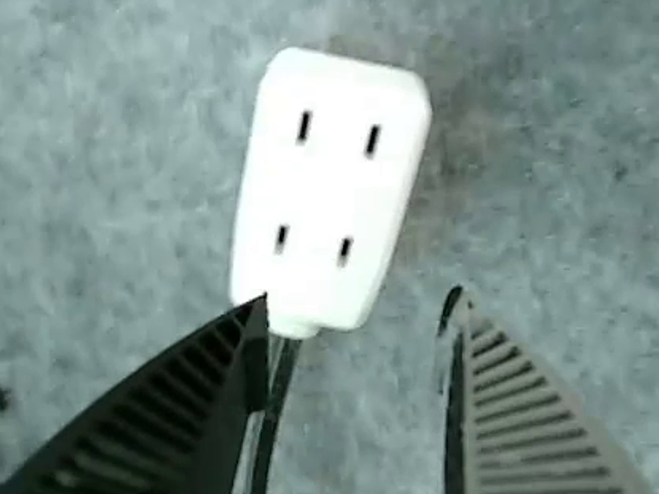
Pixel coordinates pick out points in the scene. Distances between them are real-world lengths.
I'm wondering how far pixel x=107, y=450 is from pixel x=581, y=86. The distance is about 10.4 cm.
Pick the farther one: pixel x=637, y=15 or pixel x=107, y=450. I'd go with pixel x=637, y=15.
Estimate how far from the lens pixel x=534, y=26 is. Around 13.2 cm.
